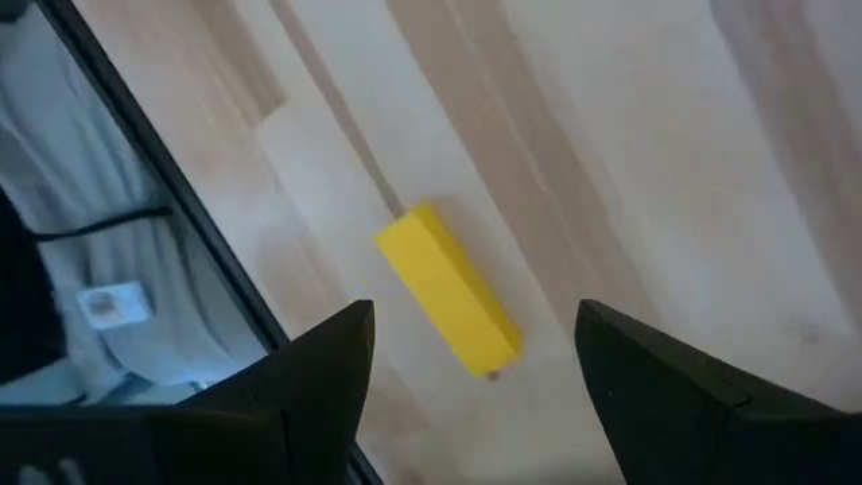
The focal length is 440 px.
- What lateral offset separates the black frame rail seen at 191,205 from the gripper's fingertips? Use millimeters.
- 139 millimeters left, approximately.
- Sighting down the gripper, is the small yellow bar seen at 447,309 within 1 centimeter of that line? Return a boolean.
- false
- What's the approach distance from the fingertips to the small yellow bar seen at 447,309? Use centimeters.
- Roughly 6.0 centimeters.
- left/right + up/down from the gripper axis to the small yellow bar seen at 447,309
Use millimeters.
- It's 6 millimeters left and 31 millimeters down in the gripper's frame.
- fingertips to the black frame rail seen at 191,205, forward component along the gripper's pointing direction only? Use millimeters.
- 123 millimeters along the approach axis.
